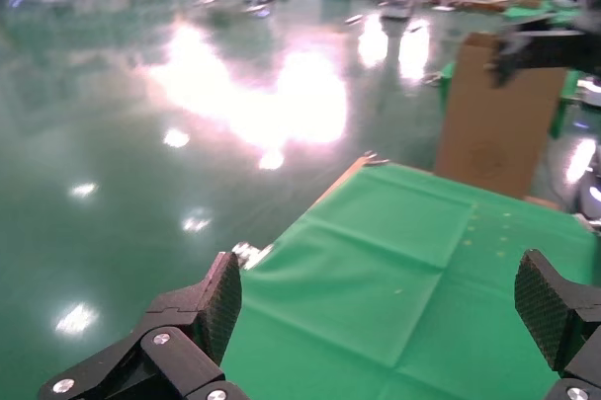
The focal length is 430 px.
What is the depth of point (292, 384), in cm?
60.7
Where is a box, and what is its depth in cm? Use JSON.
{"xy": [498, 118], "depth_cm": 153.9}
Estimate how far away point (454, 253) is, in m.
0.866
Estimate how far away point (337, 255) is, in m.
0.831
